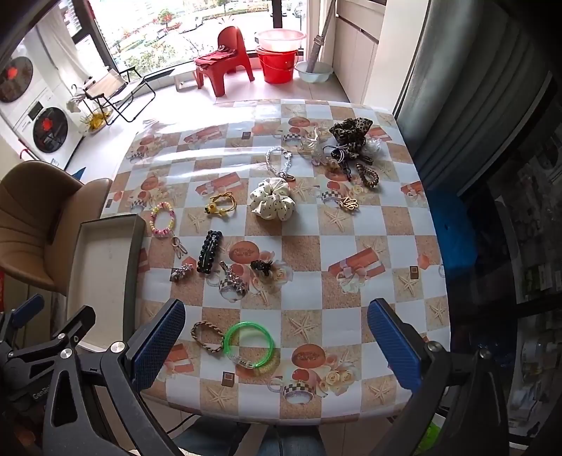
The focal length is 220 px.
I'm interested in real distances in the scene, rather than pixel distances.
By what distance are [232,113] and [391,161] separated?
1.398ft

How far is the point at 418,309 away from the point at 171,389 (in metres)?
0.461

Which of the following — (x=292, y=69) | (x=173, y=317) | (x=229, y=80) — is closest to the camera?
(x=173, y=317)

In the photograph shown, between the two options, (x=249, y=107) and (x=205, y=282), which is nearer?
(x=205, y=282)

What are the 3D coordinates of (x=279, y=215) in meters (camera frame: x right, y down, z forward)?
(0.007, -0.041, 0.364)

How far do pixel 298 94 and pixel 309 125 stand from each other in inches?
49.52

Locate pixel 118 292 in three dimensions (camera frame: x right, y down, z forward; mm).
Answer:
(-317, 106, 344)

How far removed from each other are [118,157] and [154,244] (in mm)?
1517

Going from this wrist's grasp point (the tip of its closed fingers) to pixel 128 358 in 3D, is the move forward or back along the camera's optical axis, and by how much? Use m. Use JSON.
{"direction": "back", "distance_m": 0.065}

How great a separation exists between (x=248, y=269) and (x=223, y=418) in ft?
0.883

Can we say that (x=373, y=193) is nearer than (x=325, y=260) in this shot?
No

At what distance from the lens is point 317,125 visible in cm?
47.2

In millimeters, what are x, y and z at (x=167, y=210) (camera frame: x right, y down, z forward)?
(-225, -60, 411)

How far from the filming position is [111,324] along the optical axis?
31.9 cm

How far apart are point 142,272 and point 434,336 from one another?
1.874 ft

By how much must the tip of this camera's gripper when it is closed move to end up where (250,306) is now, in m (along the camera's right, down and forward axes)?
(-0.040, 0.072, 0.207)

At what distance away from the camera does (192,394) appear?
0.902 feet

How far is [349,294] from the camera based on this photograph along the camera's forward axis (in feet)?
1.101

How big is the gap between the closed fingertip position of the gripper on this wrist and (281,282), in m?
0.223

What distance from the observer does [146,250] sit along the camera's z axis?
1.250ft

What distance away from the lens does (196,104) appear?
1.435 m

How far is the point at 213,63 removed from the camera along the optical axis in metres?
1.162

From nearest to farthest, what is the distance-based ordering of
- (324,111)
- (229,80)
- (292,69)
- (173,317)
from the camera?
(173,317)
(324,111)
(292,69)
(229,80)

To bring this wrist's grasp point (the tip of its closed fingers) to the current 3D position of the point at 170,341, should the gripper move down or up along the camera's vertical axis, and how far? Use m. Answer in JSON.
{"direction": "down", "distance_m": 0.018}

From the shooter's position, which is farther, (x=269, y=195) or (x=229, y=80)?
(x=229, y=80)

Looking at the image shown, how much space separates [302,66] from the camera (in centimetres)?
140.4

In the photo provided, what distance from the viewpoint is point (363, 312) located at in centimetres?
32.2
